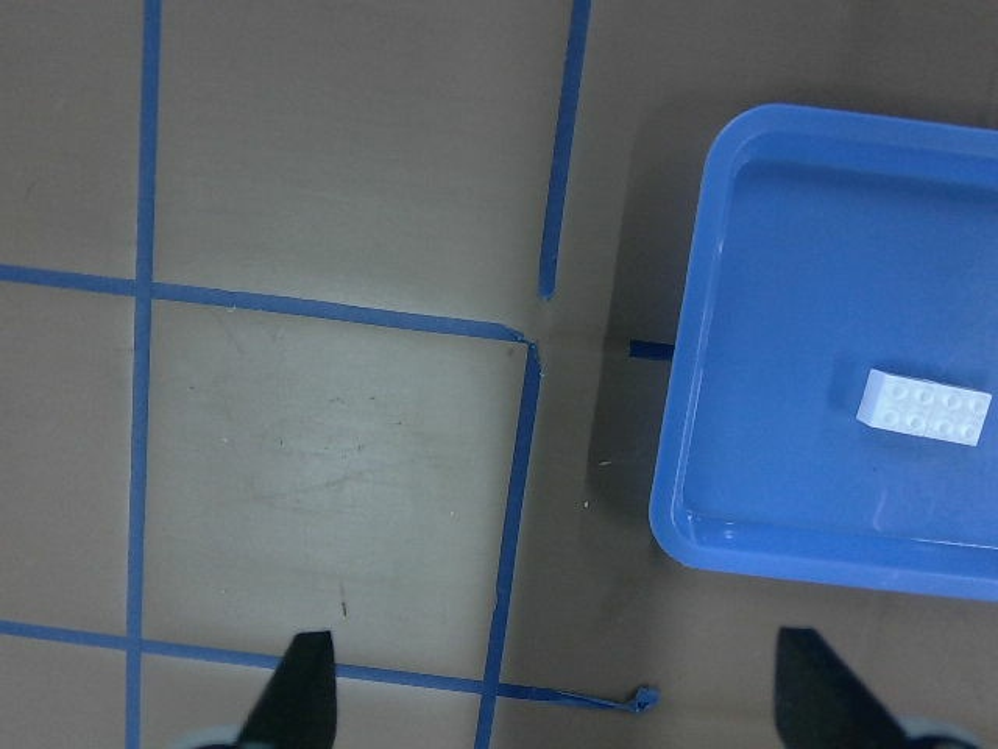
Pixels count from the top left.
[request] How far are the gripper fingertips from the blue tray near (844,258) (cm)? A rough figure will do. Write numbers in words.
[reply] thirty-five centimetres
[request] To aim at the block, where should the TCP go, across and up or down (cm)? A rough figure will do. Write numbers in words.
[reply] twenty-three centimetres right, one centimetre up
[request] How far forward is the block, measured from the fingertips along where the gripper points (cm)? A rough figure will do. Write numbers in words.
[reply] twenty-six centimetres
